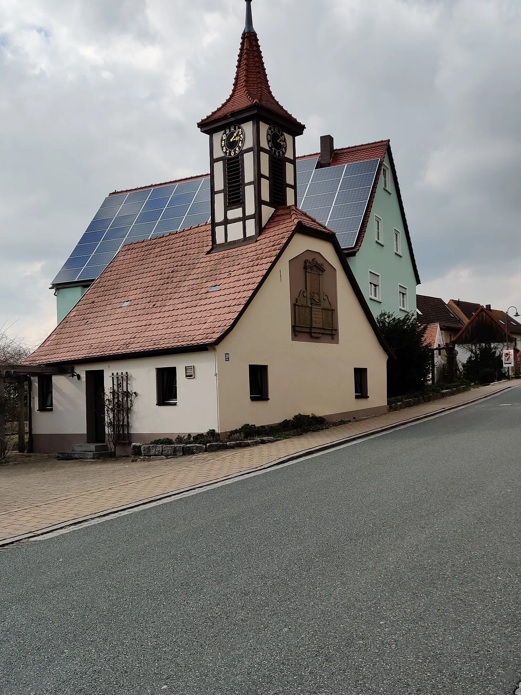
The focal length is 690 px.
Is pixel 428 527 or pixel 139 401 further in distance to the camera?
pixel 139 401

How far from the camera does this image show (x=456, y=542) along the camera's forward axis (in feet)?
21.2

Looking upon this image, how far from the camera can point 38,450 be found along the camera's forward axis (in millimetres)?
22250

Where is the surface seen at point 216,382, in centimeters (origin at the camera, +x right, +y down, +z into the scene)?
(-108, 87, 1728)

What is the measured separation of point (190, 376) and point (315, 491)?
333 inches

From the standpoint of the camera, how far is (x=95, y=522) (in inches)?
360

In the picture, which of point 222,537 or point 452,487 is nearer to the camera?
point 222,537

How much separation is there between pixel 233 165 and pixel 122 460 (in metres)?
10.1

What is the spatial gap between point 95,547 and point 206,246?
16.2 meters

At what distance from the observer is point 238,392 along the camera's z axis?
18.0 m

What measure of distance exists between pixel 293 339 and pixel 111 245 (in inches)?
670

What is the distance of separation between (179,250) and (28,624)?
1919 centimetres

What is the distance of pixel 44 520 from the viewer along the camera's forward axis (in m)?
9.48

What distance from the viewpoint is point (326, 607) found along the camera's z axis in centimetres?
496

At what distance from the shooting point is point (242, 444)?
17.1 metres

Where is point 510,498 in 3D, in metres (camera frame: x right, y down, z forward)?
(3.04, 1.84, 8.32)

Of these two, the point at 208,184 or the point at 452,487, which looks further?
the point at 208,184

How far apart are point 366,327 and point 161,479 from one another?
13.3 metres

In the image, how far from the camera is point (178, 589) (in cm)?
564

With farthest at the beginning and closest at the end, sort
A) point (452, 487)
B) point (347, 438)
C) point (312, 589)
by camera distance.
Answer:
point (347, 438), point (452, 487), point (312, 589)

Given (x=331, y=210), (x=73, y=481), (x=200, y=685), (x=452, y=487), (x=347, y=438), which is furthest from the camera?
(x=331, y=210)

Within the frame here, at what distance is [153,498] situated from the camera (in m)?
10.6

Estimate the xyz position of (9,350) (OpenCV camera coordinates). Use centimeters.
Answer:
(-1140, 15, 3198)
